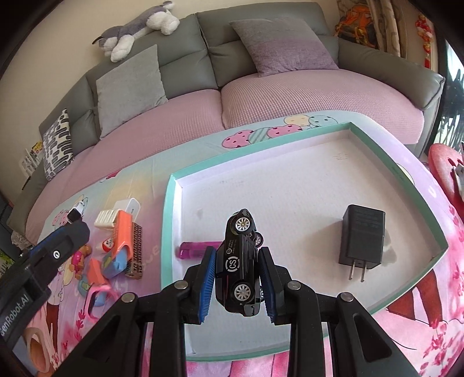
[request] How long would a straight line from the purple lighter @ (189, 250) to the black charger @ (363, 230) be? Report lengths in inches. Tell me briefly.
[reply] 6.7 inches
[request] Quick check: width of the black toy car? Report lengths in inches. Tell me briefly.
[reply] I'd estimate 1.0 inches.
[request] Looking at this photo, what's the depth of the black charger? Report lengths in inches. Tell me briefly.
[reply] Close to 4.9 inches.
